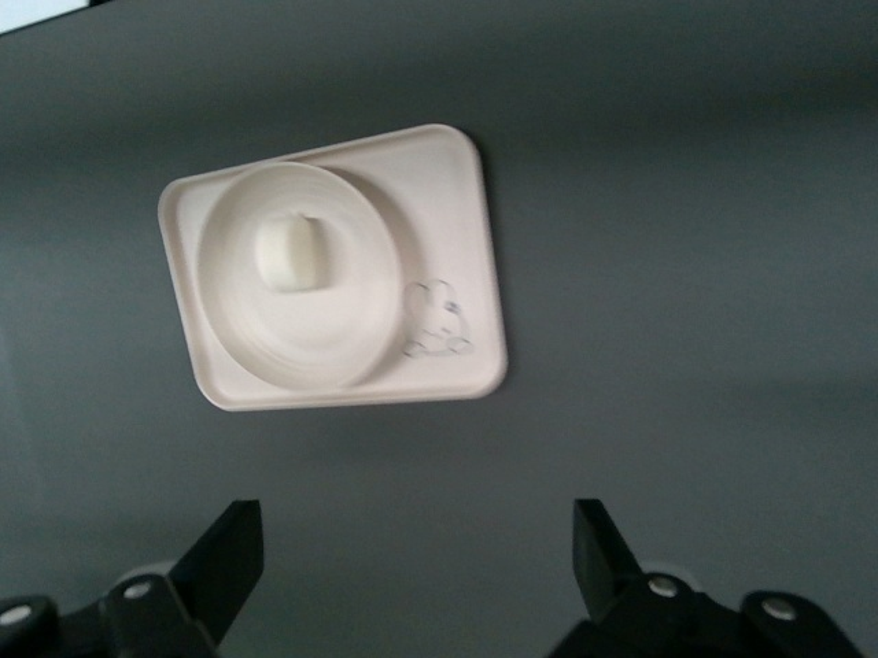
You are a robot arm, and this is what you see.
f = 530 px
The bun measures 6.0 cm across.
